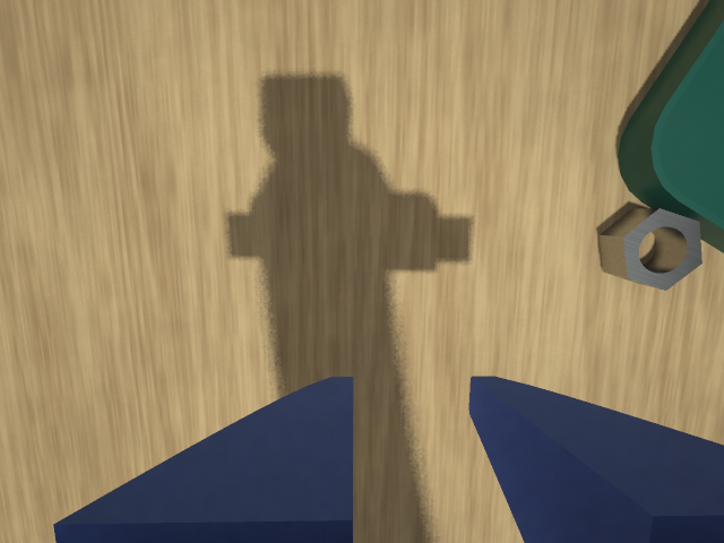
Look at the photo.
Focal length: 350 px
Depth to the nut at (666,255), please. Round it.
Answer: 20 cm
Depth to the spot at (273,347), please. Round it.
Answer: 22 cm
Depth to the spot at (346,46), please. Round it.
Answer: 19 cm
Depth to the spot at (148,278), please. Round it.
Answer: 22 cm
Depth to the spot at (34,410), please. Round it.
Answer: 23 cm
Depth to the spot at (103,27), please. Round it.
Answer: 19 cm
